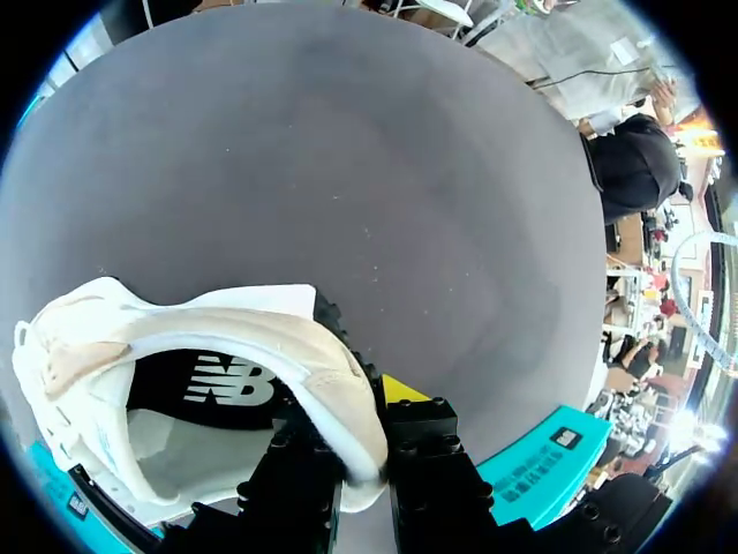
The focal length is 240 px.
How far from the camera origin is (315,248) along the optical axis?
0.566 ft

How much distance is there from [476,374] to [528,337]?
0.102 m

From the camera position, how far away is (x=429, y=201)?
0.664ft

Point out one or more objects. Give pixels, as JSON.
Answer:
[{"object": "shoe", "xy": [197, 346]}]

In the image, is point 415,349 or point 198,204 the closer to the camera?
point 198,204

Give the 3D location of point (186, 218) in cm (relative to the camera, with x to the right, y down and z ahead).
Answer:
(-13.2, -4.7, 13.8)

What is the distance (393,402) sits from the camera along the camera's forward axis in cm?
8.9

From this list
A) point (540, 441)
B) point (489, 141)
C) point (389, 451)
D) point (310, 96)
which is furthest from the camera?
point (540, 441)

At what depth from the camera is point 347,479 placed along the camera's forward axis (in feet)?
0.210

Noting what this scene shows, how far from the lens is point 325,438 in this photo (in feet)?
0.218

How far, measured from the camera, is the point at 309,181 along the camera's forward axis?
0.551 feet

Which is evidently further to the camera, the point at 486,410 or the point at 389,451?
the point at 486,410

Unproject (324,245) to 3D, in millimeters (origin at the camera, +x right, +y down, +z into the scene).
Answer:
(-31, -27, 175)

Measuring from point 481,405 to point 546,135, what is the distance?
1.468ft

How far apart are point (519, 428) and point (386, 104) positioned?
18.56 inches

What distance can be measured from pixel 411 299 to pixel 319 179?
0.120m

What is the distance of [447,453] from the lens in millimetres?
63

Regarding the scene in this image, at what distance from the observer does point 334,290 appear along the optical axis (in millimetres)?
179
